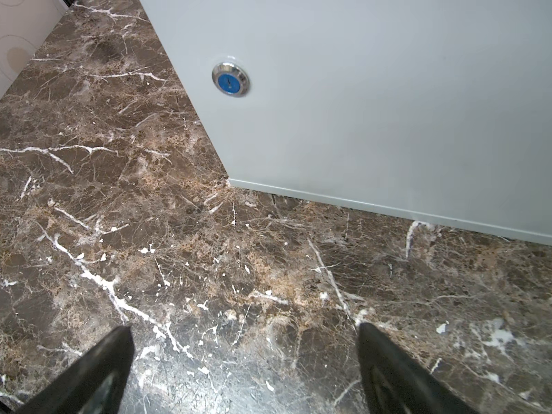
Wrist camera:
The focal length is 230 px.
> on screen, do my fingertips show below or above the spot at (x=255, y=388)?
above
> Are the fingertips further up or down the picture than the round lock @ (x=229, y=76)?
down
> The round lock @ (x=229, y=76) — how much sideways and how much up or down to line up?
1 centimetre left / 9 centimetres up
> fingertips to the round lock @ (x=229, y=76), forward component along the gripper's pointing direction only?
11 centimetres
